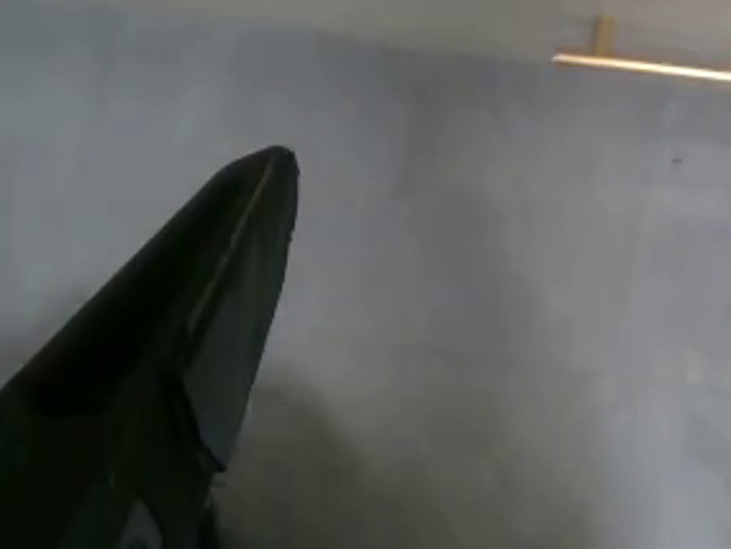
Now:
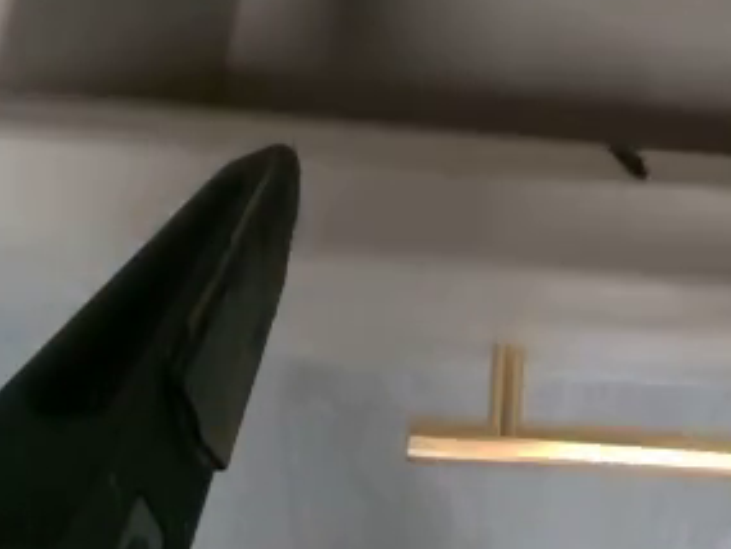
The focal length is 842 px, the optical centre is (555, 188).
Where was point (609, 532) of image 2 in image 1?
[684, 324]
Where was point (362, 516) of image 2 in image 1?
[462, 293]
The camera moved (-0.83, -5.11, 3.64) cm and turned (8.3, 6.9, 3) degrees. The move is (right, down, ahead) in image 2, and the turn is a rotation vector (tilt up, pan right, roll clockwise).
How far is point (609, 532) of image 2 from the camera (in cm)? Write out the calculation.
In image 1: (684, 324)
Lens distortion: small
With the camera's turn undone = (684, 324) rotated by (-8.3, -6.9, -3) degrees = (594, 446)
Disparity in y = 446 - 532 = -86 px
Pixels from centre = 446 - 188 = 258 px
Depth = (focal length · move down - pixels from centre · move ahead) / disparity = (842 · (-5.11) - 258 · 3.64) / (-86) = (-4302.62 - 939.12) / (-86) = -5241.74 / (-86) = 61.0 cm
